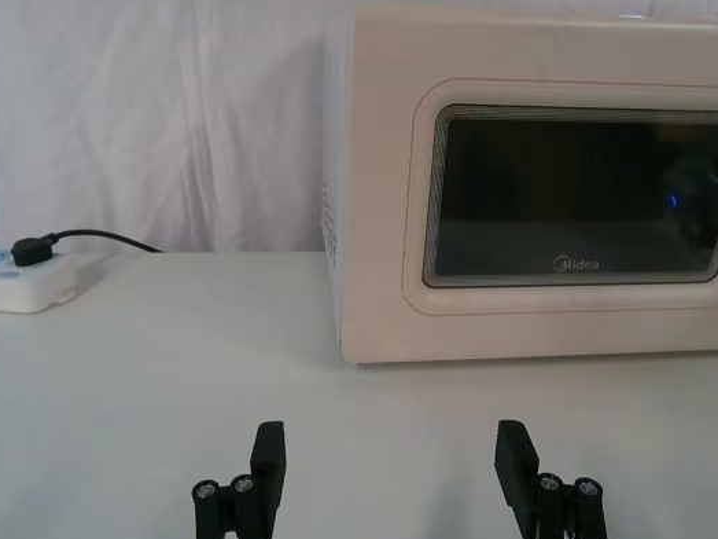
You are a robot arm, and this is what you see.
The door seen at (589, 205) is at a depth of 37 centimeters.
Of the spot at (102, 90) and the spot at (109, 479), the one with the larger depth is the spot at (102, 90).
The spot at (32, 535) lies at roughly 27 centimeters from the camera.
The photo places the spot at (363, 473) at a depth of 31 centimeters.
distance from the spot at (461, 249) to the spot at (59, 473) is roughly 28 centimeters
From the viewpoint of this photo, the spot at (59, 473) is 31 centimeters away.
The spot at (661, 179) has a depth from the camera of 37 centimeters.
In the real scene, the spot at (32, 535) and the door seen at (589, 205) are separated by 38 centimeters, point to point.
